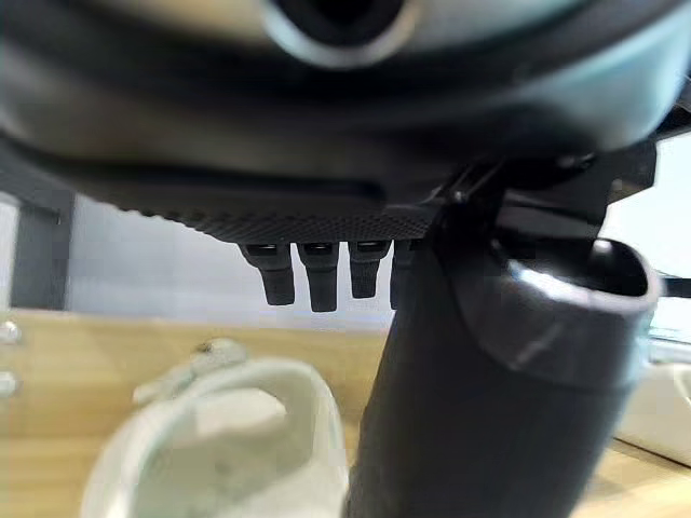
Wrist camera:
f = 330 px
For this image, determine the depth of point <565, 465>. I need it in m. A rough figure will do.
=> ~0.07m
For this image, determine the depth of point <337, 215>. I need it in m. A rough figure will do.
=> ~0.07m
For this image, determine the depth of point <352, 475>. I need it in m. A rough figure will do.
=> ~0.10m
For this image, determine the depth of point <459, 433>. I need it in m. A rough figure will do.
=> ~0.07m
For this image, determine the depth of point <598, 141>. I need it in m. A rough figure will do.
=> ~0.06m
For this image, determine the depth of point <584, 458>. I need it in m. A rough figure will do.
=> ~0.07m
